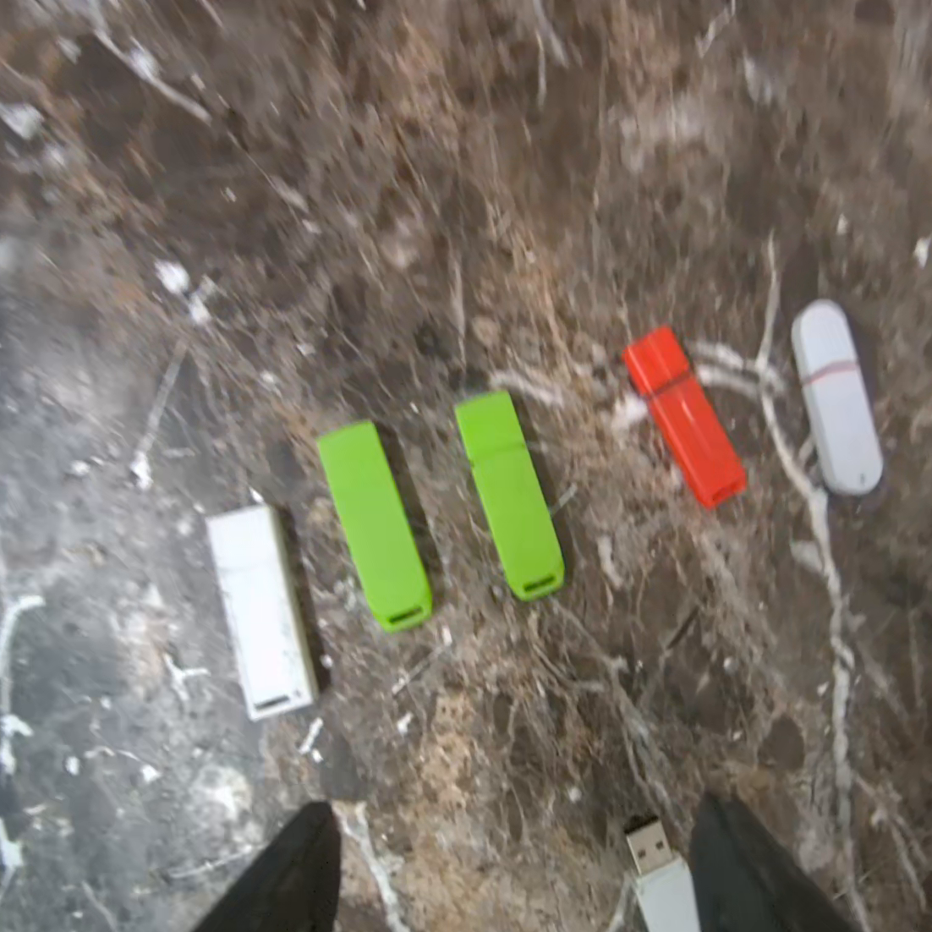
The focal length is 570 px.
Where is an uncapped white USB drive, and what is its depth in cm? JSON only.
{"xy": [666, 907], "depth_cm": 17.2}
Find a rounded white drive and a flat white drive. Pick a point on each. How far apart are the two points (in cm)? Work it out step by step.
Rounded white drive: at (839, 397), depth ~ 18.8 cm
Flat white drive: at (263, 612), depth ~ 16.5 cm
Gap across the image ~ 19.0 cm
Depth gap = 18.8 - 16.5 = 2.3 cm
Total distance = sqrt(gap across the image**2 + depth gap**2) = sqrt(19.0**2 + 2.3**2) = 19.1 cm
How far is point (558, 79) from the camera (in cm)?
19.3
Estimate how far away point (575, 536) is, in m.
0.184
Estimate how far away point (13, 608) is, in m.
0.165
